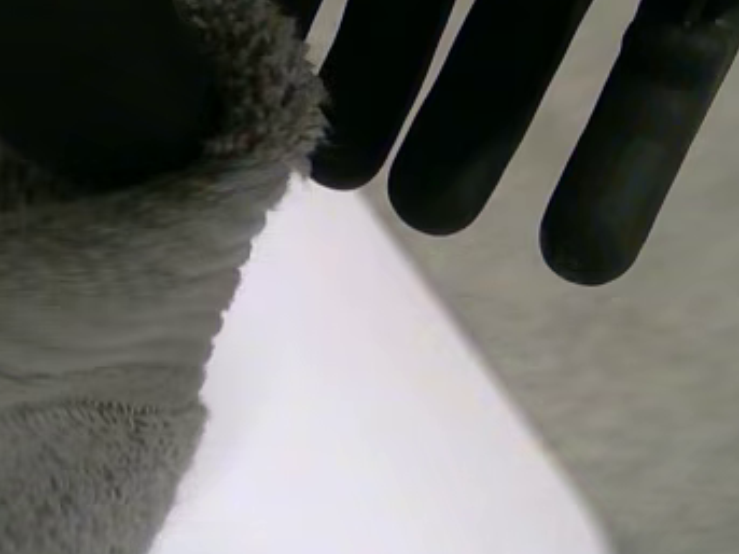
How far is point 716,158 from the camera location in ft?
2.042

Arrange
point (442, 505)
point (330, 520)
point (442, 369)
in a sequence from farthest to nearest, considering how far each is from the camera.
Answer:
point (442, 369) → point (442, 505) → point (330, 520)

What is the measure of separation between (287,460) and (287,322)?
0.322 feet

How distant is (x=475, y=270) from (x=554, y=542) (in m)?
0.218

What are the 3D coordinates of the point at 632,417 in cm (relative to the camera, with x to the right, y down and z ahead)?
(21.2, 11.3, 70.1)

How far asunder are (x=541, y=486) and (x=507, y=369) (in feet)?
0.321

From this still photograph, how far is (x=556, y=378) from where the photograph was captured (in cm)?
71.1

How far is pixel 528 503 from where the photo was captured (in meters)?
0.648

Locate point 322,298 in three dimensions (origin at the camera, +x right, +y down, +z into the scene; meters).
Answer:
(-0.032, 0.014, 0.562)

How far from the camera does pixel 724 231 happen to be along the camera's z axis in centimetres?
63.5

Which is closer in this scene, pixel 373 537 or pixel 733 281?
pixel 373 537

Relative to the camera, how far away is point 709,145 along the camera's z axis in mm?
620

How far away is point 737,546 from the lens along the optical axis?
705 millimetres

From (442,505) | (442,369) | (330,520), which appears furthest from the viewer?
(442,369)

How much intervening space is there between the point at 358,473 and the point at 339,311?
0.404ft

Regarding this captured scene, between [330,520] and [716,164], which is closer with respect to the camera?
[330,520]

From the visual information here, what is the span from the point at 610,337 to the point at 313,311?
0.886 feet

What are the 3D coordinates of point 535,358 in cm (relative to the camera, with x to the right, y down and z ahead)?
(13.6, 6.7, 71.2)

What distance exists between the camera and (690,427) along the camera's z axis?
68.8 centimetres

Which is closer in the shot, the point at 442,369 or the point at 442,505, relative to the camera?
the point at 442,505

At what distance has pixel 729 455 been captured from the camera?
68.5cm

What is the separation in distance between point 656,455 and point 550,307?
0.149 metres

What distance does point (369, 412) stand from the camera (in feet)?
1.742
